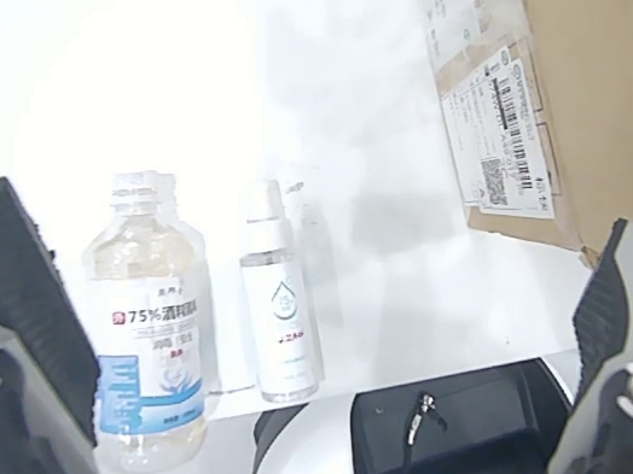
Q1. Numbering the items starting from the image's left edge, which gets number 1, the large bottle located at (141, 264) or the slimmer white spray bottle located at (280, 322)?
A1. the large bottle

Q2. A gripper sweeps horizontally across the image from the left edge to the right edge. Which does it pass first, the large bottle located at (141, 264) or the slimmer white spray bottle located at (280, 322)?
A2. the large bottle

